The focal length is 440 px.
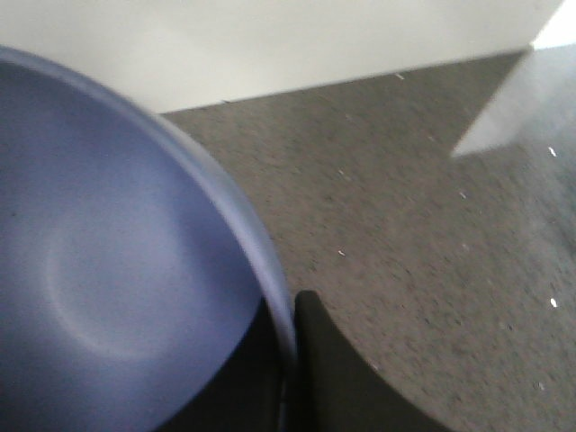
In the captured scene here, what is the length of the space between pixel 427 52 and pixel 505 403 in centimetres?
37.9

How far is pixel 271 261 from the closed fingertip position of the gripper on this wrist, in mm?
31

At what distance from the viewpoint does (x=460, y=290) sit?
397 millimetres

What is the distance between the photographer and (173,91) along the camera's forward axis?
1.508 ft

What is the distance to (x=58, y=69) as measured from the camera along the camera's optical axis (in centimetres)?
10.7

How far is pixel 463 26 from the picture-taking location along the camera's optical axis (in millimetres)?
512

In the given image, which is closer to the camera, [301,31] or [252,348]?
[252,348]

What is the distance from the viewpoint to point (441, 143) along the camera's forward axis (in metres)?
0.465

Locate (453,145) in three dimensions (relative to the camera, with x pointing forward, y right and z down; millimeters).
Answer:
(465, 170, -64)

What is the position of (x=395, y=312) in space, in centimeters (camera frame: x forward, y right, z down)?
(38.7, 9.1, 9.3)

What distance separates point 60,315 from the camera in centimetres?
15.8

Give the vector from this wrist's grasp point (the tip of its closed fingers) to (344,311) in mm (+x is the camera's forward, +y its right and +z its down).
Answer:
(268, 45, 60)

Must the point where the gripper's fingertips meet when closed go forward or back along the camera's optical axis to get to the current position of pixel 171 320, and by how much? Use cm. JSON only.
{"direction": "forward", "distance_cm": 2.9}

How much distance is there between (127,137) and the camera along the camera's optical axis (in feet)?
0.435

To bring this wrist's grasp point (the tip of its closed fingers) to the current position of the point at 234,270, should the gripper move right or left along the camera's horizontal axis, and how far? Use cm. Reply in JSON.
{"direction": "left", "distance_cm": 1.8}

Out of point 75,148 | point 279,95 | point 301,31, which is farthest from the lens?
point 279,95

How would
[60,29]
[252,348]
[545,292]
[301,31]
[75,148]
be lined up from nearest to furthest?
[252,348] < [75,148] < [60,29] < [545,292] < [301,31]

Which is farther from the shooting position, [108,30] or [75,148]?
[108,30]

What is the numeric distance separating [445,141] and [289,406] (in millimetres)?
421

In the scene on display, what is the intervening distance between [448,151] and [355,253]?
0.154m

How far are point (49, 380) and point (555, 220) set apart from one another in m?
0.440

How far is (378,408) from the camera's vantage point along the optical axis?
66 mm

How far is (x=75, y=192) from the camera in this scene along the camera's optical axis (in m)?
0.148

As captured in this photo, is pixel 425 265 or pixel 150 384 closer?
pixel 150 384

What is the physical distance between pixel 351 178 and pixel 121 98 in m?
0.354

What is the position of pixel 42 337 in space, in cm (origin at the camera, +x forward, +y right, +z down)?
(15.7, -8.8, 4.7)

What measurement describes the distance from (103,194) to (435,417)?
12.58 inches
